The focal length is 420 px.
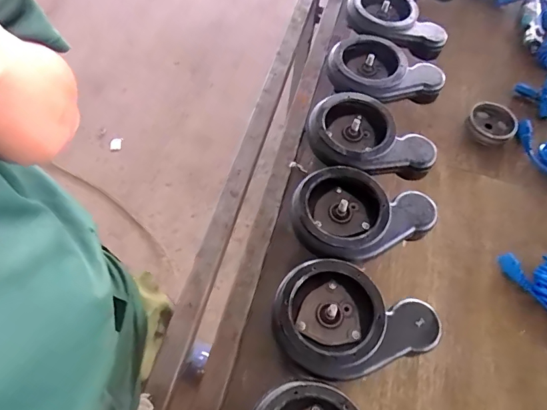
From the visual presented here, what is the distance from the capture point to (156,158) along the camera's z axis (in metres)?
1.78

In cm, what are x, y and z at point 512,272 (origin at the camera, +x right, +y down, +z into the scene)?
(37.9, 10.7, 67.1)

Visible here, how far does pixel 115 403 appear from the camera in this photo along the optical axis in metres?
0.42

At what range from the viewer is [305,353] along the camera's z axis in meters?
0.41

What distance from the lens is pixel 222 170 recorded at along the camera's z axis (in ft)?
5.73

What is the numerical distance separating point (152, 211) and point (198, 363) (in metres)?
0.59

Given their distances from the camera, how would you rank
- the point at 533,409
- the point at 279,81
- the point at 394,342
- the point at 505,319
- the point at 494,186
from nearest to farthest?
1. the point at 394,342
2. the point at 533,409
3. the point at 505,319
4. the point at 494,186
5. the point at 279,81

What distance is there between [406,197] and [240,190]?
0.30 m

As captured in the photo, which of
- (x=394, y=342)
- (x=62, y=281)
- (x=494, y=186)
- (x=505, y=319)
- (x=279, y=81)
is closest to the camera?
(x=62, y=281)

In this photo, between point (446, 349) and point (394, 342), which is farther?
point (446, 349)

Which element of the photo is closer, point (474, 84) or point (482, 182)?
point (482, 182)

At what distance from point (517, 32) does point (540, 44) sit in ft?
0.19

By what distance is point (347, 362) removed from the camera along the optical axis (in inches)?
16.16

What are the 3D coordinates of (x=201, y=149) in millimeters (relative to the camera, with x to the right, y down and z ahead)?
(-310, -239, 1822)

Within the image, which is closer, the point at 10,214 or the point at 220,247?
the point at 10,214

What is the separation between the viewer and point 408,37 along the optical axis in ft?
2.23

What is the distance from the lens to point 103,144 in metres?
1.73

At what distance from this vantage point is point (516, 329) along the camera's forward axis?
64.1 cm

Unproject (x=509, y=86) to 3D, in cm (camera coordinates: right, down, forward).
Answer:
(48.6, -24.4, 87.2)

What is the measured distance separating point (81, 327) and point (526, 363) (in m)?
0.60

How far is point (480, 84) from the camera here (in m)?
0.86

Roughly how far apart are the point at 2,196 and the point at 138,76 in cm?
179.1

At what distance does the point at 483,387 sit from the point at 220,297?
1.00 m
